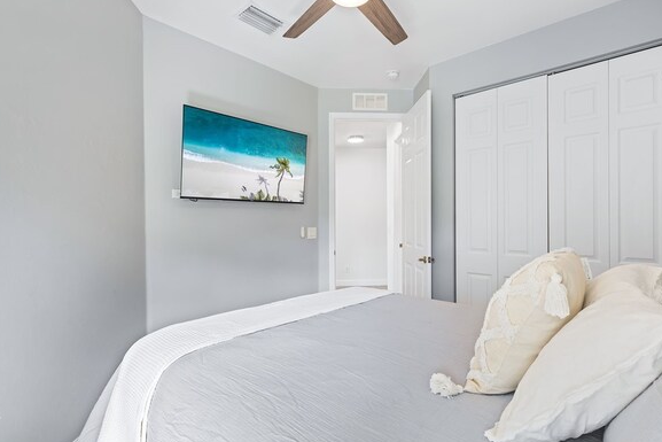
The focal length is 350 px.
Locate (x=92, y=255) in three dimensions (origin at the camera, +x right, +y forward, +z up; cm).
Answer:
(-127, 193, -18)

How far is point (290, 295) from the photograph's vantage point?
3.44m

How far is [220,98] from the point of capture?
9.52ft

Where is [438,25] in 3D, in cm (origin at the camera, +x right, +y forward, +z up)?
(76, 246, 138)

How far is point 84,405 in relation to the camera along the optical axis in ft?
6.18

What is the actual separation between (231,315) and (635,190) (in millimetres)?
2489

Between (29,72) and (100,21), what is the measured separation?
661mm

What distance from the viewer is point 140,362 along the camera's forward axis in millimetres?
1198

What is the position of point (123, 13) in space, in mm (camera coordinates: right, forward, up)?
(-1261, 2207, 1266)

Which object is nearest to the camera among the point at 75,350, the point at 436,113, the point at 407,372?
the point at 407,372

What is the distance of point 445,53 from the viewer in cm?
286

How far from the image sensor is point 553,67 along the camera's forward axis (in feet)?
7.95

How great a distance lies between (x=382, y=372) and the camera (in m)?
1.01

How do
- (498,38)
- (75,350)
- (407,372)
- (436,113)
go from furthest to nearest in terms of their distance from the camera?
(436,113) > (498,38) > (75,350) > (407,372)

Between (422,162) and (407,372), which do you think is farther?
(422,162)

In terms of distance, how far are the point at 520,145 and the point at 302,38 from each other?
184cm

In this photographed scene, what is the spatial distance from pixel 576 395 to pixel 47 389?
2.04 metres

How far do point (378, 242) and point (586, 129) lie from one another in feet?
14.3

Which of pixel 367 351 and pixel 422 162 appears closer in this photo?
pixel 367 351

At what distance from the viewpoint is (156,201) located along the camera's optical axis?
252 cm

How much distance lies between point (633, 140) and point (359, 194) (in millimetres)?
4566

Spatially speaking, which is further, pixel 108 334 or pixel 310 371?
pixel 108 334

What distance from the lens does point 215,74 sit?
2.86m
